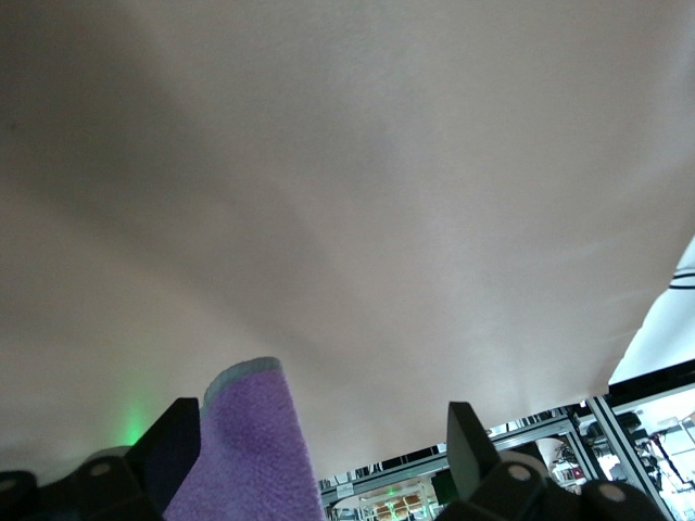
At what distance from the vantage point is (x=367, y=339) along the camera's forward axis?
1.861 ft

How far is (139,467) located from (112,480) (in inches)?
0.51

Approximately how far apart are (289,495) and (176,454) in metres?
0.08

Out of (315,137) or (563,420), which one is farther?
(563,420)

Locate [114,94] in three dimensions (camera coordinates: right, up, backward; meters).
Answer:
(-0.131, 0.095, -0.232)

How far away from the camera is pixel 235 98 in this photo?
0.25 meters

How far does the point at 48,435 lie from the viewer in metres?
0.58

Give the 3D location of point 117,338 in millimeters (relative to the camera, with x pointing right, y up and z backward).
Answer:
(-238, -75, -427)

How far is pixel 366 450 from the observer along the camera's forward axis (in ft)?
3.72

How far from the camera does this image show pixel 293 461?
0.653 feet

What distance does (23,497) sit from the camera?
0.09 metres

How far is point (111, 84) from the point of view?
227mm

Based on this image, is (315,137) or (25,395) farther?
(25,395)

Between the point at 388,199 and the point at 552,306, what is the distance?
40.3cm

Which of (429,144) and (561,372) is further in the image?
(561,372)

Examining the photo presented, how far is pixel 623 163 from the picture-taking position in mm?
385

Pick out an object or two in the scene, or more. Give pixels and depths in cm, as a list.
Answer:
- towel (244, 450): 20.0 cm

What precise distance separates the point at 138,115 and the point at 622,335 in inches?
35.86
